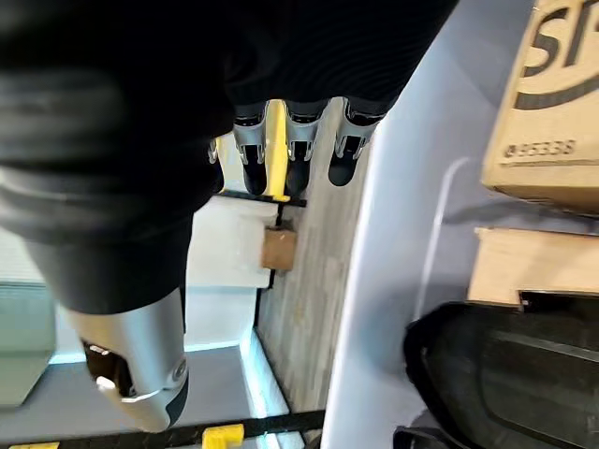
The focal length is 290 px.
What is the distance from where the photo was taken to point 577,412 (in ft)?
0.70

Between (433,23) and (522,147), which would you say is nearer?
(433,23)

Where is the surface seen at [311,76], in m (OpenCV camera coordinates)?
(0.006, -0.040, 0.072)

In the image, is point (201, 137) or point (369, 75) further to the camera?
point (369, 75)

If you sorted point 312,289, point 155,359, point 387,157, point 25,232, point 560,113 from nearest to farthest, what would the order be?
point 25,232, point 155,359, point 560,113, point 387,157, point 312,289

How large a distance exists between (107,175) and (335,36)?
0.05m

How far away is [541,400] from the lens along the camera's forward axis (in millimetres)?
235

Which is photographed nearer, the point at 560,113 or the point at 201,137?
the point at 201,137

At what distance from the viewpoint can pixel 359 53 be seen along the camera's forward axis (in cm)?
6.8

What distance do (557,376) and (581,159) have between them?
0.17 m

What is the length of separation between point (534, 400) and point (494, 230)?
0.466 feet

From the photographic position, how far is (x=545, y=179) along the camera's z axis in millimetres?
200

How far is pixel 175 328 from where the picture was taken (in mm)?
71

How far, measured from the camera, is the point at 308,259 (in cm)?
125.8

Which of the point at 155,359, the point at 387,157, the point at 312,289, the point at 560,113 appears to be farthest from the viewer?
the point at 312,289

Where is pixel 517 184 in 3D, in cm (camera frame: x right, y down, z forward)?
(17.0, -4.0, 21.7)

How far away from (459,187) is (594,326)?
0.16 metres

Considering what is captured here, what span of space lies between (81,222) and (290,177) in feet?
0.43

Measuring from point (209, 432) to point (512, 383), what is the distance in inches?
19.30

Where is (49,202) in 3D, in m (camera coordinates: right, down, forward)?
(-0.039, -0.006, 0.048)

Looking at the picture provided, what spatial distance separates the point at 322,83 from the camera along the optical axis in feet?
0.25

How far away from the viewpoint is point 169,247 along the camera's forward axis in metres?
0.06

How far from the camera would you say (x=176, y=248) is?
0.202 feet
